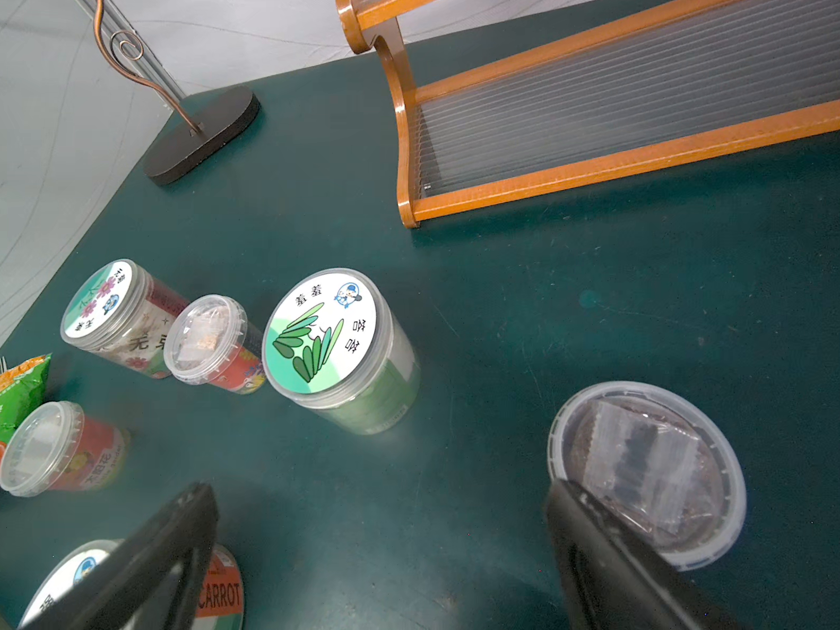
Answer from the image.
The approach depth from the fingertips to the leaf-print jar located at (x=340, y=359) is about 11 cm.
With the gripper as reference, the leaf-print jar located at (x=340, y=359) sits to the left.
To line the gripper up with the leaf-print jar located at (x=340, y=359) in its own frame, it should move 2 cm to the left and 3 cm down.
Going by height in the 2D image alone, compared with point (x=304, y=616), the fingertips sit higher.
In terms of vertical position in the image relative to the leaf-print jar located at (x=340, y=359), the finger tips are further down.
